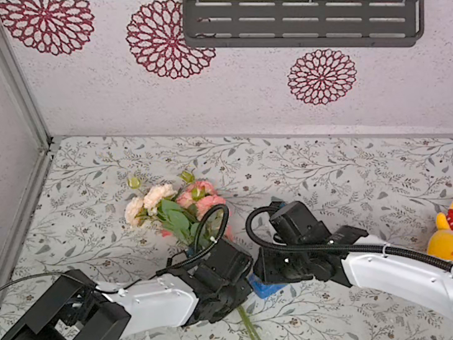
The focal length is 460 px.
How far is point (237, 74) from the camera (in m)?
1.136
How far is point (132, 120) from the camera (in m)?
1.241
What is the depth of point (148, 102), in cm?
119.8
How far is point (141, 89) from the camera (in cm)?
115.9
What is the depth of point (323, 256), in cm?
66.0
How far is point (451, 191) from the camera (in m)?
1.127
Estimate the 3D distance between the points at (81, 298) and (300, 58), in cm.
79.1
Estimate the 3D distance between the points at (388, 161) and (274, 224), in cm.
57.1
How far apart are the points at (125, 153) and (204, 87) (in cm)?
26.8
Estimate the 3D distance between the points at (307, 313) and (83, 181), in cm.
62.9
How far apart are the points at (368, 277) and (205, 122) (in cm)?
74.2
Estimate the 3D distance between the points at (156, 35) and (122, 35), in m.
0.077
